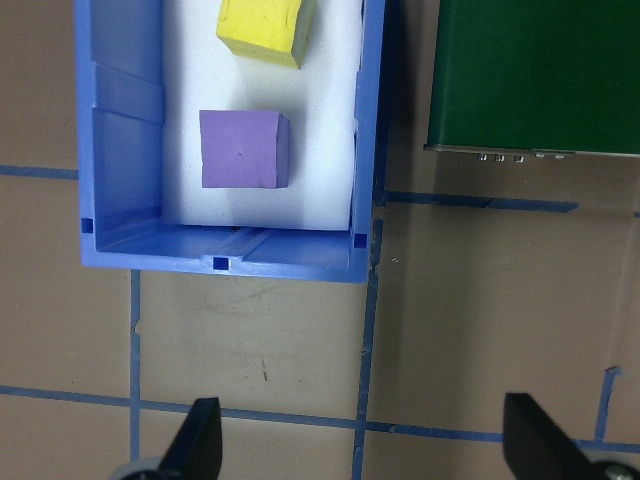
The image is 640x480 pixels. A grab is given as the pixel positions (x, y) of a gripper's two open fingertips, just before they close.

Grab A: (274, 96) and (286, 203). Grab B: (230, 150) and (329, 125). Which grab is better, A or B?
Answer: A

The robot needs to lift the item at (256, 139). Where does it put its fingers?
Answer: [[200, 163], [297, 139]]

